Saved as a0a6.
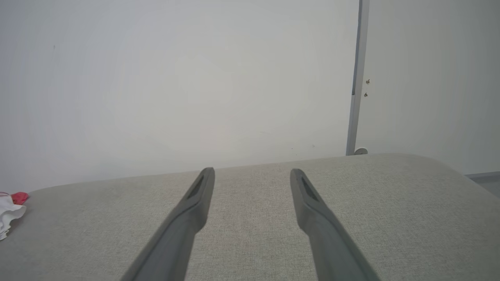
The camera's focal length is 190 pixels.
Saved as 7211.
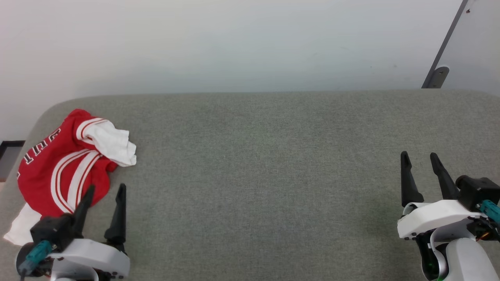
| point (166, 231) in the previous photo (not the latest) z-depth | 3 inches |
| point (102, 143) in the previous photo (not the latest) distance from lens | 23 inches |
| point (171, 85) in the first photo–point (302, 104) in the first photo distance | 14 inches |
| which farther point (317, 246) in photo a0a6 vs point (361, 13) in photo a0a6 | point (361, 13) in photo a0a6 |
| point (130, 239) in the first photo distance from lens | 11 inches |
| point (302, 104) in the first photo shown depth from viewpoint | 21 inches |
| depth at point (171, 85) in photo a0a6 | 20 inches |
